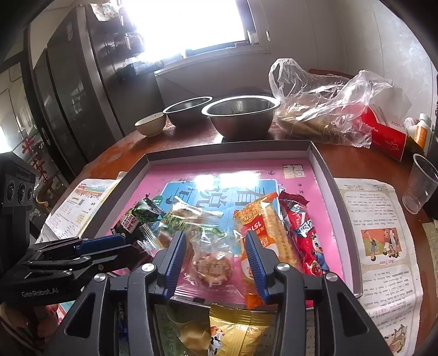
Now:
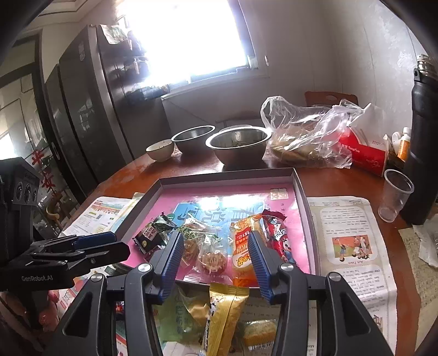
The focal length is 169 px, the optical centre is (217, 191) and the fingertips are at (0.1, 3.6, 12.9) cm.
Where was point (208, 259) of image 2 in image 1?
[207, 267]
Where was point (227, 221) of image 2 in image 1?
[231, 206]
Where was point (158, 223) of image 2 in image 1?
[140, 210]
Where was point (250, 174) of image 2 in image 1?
[257, 147]
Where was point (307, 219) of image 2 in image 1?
[336, 205]
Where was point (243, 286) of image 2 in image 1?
[259, 306]
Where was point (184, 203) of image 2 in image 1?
[175, 183]
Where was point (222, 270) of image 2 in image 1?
[227, 281]
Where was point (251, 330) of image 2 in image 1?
out of view
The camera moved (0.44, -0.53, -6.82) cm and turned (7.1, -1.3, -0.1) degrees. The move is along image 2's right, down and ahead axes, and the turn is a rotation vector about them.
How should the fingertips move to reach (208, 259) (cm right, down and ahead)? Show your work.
Match in image 1: (207, 267)
Lens distortion: small
Without the rotation = (207, 267) rotated by (-7.1, 1.3, 0.1) degrees = (210, 294)
Disparity in y = 294 − 259 = 35 px
Pixels from centre = 294 − 191 = 103 px
Depth = (focal length × move down − pixels from centre × move ahead) ÷ disparity = (169 × (-0.53) − 103 × (-6.82)) ÷ 35 = (-89.57 − (-702.46)) ÷ 35 = 612.89 ÷ 35 = 17.5 cm
Right of the camera ≈ -1.0 cm
Down from the camera ≈ 7.5 cm
From the fingertips = (right, down, depth) − fingertips = (-1.0, 7.5, 17.5) − (0.1, 3.6, 12.9) = (-1.1, 3.9, 4.6) cm
Is that point where the fingertips would close? no
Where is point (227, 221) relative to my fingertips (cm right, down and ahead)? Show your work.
Match in image 1: (231, 206)
Lens distortion: small
Without the rotation = (231, 206) rotated by (-7.1, 1.3, 0.1) degrees = (235, 228)
Disparity in x = 235 − 227 = 8 px, too small to triangulate
Depth ≈ 26.6 cm
Right of the camera = (x − centre x) × depth ÷ focal length = (227 − 217) × 26.6 ÷ 169 = 1.6 cm
Down from the camera = (y − centre y) × depth ÷ focal length = (221 − 191) × 26.6 ÷ 169 = 4.7 cm
From the fingertips = (right, down, depth) − fingertips = (1.6, 4.7, 26.6) − (0.1, 3.6, 12.9) = (1.5, 1.1, 13.7) cm
Is that point where the fingertips would close? no
